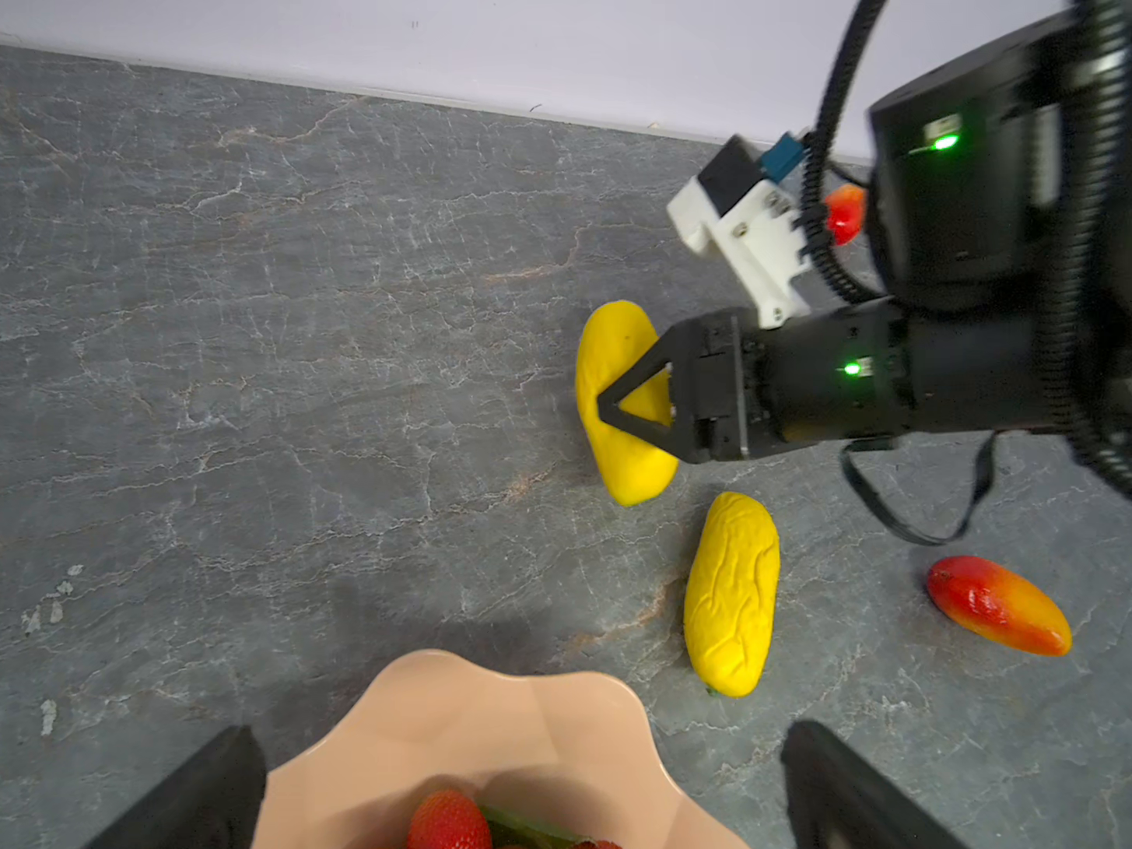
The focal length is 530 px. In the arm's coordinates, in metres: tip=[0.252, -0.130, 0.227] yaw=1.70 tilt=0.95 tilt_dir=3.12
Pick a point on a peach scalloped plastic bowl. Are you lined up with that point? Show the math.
Peach scalloped plastic bowl: pixel (442, 710)
Spot straight below the gripper: (426, 753)
Error right in the image: about 0.005 m
Error up in the image: about 0.016 m
Image right, in the arm's axes = (cos(yaw), sin(yaw)) = (cos(1.70), sin(1.70)) = (-0.129, 0.992)
Image up, in the arm's axes = (-sin(yaw), cos(yaw)) = (-0.992, -0.129)
Move = error right * image right + error up * image up = 0.005 * (-0.129, 0.992) + 0.016 * (-0.992, -0.129) = (-0.017, 0.003) m
New position = tip + move = (0.252, -0.130) + (-0.017, 0.003) = (0.235, -0.127) m
Length of the move = sqrt((-0.017)^2 + 0.003^2) = 0.017 m
Lined up (within 0.02 m)? 0.017 < 0.02, so yes
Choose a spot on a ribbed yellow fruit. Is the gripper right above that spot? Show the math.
Ribbed yellow fruit: pixel (732, 594)
Spot straight below the gripper: (426, 753)
Error right in the image: about 0.171 m
Error up in the image: about 0.076 m
Image right, in the arm's axes = (cos(yaw), sin(yaw)) = (cos(1.70), sin(1.70)) = (-0.129, 0.992)
Image up, in the arm's axes = (-sin(yaw), cos(yaw)) = (-0.992, -0.129)
Move = error right * image right + error up * image up = 0.171 * (-0.129, 0.992) + 0.076 * (-0.992, -0.129) = (-0.097, 0.160) m
New position = tip + move = (0.252, -0.130) + (-0.097, 0.160) = (0.155, 0.030) m
Length of the move = sqrt((-0.097)^2 + 0.160^2) = 0.187 m
Lined up (within 0.02 m)? 0.187 >= 0.02, so no
